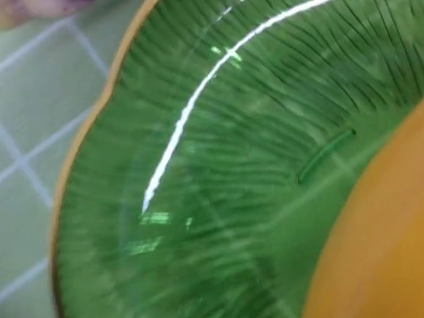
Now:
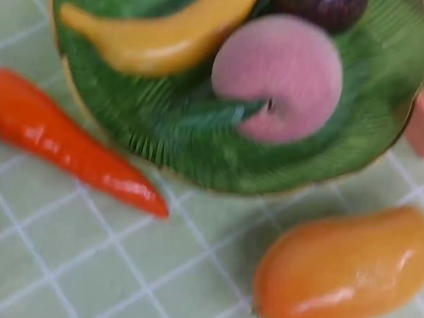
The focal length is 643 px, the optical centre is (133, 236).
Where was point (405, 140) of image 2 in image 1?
out of view
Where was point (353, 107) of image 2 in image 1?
out of view
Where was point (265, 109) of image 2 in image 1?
out of view
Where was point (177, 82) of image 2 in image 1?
out of view
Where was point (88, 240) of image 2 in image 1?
out of view
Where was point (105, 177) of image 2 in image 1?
out of view
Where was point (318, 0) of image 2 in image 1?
out of view
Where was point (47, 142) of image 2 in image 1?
out of view
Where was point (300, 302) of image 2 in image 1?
out of view
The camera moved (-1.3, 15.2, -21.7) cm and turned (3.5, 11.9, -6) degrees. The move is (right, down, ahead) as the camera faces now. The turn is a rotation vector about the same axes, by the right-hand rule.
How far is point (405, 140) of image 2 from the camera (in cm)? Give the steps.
Same point in image 1: out of view, so can't triangulate
Depth by eye ≈ 46.4 cm
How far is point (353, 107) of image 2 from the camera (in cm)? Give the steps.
Same point in image 1: out of view, so can't triangulate
Depth by eye ≈ 43.5 cm
